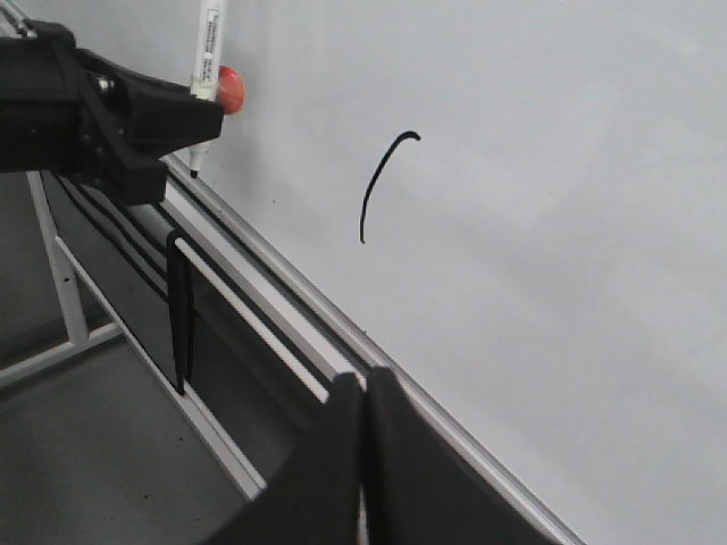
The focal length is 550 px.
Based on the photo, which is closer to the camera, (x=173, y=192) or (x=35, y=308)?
(x=173, y=192)

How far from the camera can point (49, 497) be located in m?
1.023

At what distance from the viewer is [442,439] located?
358 millimetres

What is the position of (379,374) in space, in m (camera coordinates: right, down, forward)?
(0.002, 0.022, 0.107)

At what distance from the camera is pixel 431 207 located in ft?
0.951

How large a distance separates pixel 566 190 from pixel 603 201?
1.6cm

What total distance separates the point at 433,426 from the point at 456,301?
0.100 m

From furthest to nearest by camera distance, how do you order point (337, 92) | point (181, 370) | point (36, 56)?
point (181, 370) > point (337, 92) > point (36, 56)

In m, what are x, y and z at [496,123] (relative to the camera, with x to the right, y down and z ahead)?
(0.056, -0.060, 0.243)

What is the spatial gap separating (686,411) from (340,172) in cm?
21.3

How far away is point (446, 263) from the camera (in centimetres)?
29.6

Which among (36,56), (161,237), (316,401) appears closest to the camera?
(36,56)

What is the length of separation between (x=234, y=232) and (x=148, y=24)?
0.172 metres

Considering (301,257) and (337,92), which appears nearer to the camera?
(337,92)

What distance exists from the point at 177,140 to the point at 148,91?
0.033 metres

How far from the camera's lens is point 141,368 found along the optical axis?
1.249 metres

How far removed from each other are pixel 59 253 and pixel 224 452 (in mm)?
527

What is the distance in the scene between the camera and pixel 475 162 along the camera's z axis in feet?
0.850

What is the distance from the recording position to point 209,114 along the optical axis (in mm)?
323

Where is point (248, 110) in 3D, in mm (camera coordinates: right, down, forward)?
(-81, -102, 379)

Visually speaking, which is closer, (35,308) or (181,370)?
(181,370)

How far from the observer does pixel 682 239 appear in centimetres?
20.5

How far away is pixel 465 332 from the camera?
12.03 inches
